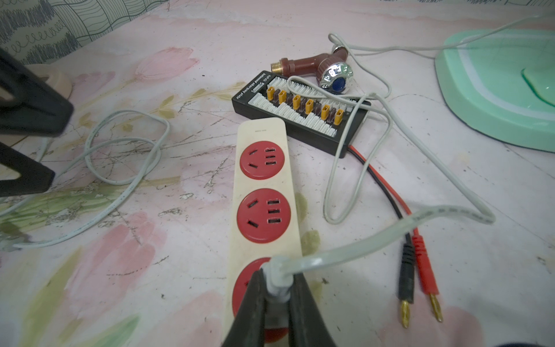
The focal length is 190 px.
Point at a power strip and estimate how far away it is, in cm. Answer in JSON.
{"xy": [264, 236], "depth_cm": 12.2}
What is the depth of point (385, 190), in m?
0.163
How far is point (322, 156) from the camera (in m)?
0.194
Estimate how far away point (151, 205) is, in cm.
18.0
